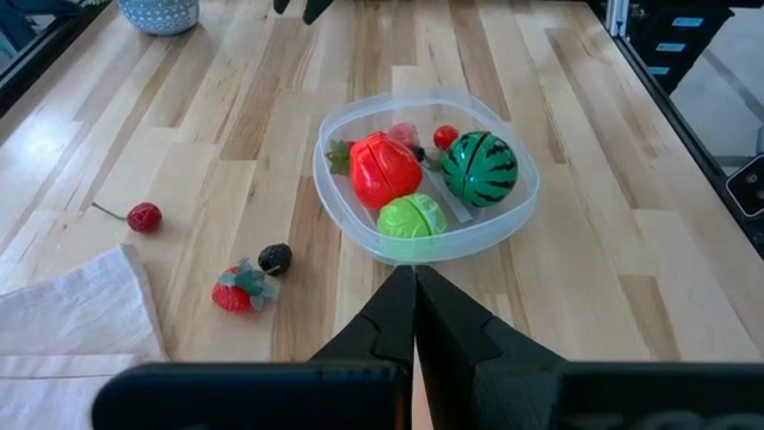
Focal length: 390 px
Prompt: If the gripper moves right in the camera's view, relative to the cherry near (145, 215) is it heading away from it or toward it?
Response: away from it

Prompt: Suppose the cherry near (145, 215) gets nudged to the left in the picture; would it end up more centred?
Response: no

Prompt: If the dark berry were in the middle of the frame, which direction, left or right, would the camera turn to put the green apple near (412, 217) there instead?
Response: right

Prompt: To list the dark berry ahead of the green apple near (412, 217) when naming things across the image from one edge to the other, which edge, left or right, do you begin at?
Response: left

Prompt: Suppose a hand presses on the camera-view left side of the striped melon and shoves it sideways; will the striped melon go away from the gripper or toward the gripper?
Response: away from the gripper

